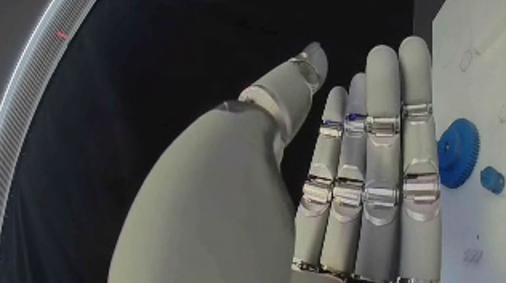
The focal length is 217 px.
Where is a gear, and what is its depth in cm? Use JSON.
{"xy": [458, 146], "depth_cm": 17.0}
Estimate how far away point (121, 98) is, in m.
0.67
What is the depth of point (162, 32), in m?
0.73
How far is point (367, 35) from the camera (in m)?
0.69
